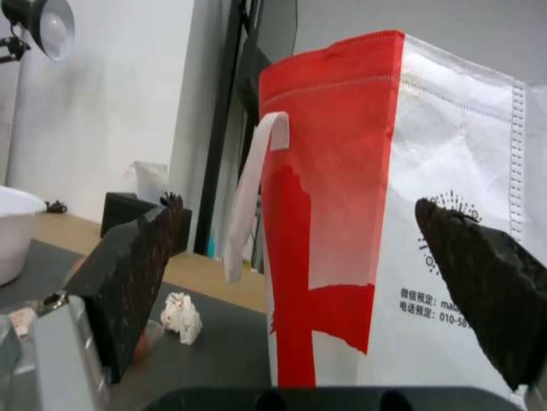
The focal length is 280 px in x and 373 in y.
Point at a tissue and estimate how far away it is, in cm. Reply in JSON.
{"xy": [182, 316], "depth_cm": 41.7}
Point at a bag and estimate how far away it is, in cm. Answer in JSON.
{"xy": [387, 217], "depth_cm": 17.7}
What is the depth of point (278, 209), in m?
0.240
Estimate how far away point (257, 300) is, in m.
0.620
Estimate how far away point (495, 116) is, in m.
0.195
